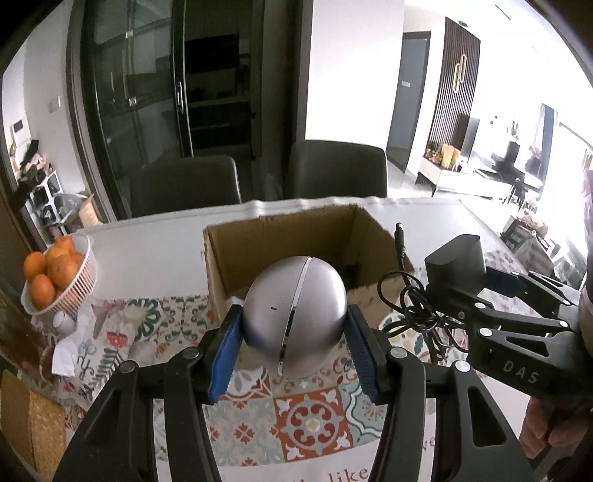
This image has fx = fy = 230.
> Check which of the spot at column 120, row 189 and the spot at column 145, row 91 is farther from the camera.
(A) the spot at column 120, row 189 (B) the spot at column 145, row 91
(A) the spot at column 120, row 189
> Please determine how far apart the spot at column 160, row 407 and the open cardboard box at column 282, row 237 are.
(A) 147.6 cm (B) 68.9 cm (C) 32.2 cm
(C) 32.2 cm
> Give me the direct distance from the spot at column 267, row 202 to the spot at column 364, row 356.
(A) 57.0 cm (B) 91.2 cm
(A) 57.0 cm
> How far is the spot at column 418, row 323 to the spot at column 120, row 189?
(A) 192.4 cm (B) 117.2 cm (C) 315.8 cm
(A) 192.4 cm
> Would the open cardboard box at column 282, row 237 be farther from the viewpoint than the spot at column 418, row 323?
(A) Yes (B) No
(A) Yes
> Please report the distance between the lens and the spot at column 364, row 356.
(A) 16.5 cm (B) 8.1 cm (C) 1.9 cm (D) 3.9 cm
(B) 8.1 cm
